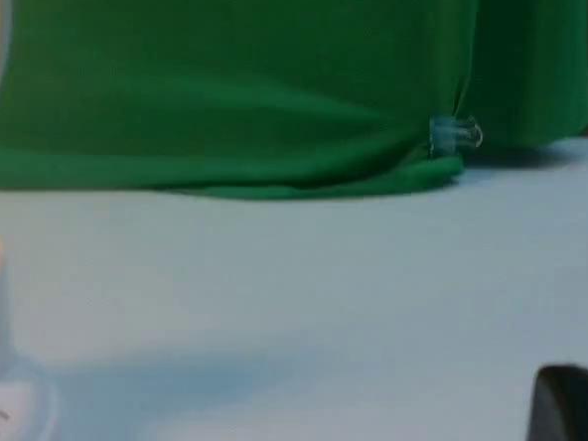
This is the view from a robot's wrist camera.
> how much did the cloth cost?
can't tell from the photo
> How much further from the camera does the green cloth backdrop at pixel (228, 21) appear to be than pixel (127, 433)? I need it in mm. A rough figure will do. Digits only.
221
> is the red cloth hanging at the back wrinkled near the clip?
the cloth is green, not red, but yes
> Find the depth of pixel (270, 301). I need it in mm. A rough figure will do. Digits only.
519
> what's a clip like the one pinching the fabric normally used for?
it's normally used to hold cloth or papers together.
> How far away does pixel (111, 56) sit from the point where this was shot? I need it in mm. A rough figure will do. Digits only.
632
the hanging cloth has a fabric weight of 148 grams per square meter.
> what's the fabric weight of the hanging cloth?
the cloth's fabric weight is 148 grams per square meter.
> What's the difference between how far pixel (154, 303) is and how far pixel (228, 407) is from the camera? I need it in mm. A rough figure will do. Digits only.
86
